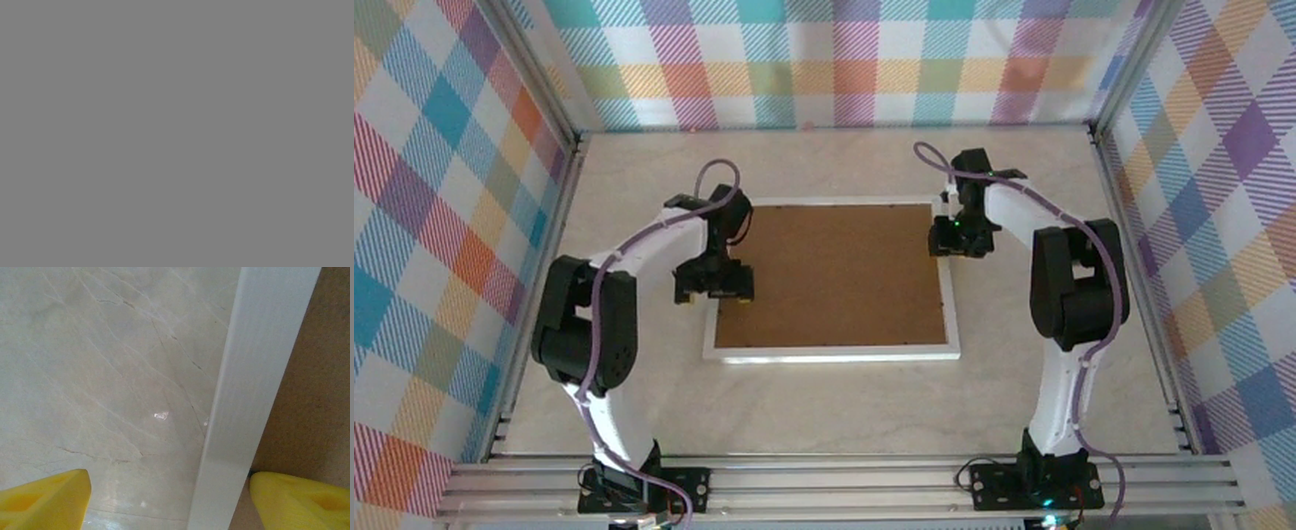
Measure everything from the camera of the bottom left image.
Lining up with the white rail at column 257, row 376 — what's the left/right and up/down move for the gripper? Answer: right by 2.9 centimetres, up by 4.7 centimetres
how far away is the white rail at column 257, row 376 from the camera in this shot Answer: 7.4 centimetres
